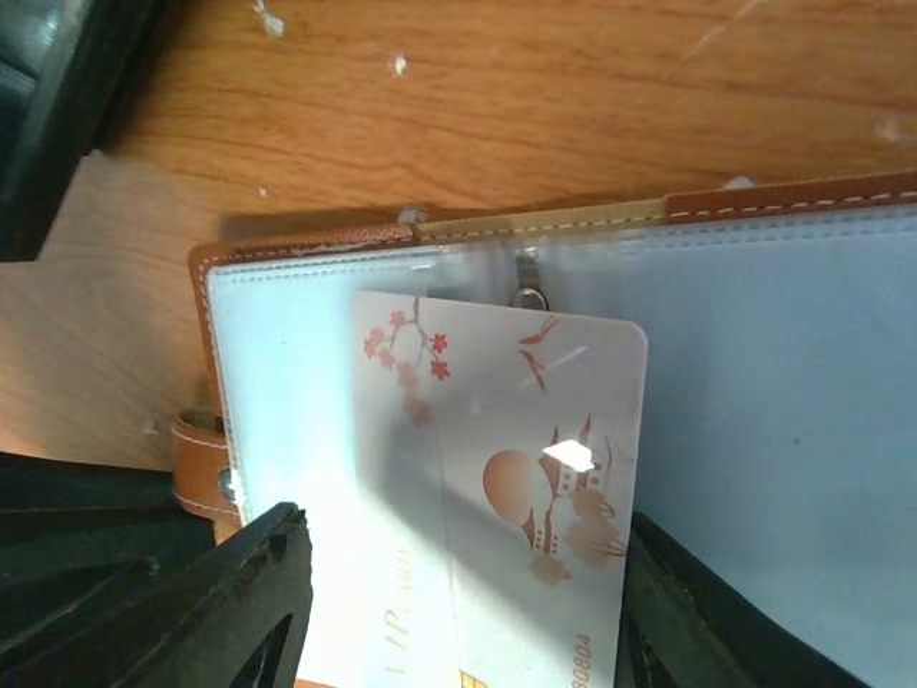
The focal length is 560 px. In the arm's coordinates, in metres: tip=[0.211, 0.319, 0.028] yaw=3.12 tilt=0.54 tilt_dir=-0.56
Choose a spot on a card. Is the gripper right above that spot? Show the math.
Card: at (497, 414)
Spot straight below the gripper: (470, 528)
Error right in the picture ≈ 0.005 m
Error up in the picture ≈ 0.021 m
Picture right, in the arm's axes = (cos(yaw), sin(yaw)) = (cos(3.12), sin(3.12)) = (-1.000, 0.022)
Picture up, in the arm's axes = (-sin(yaw), cos(yaw)) = (-0.022, -1.000)
Move = error right × picture right + error up × picture up = 0.005 × (-1.000, 0.022) + 0.021 × (-0.022, -1.000) = (-0.005, -0.021) m
New position = tip + move = (0.211, 0.319) + (-0.005, -0.021) = (0.206, 0.298) m
Length of the move = √((-0.005)² + (-0.021)²) = 0.022 m
Lined up (within 0.02 m)? 0.022 ≥ 0.02, so no
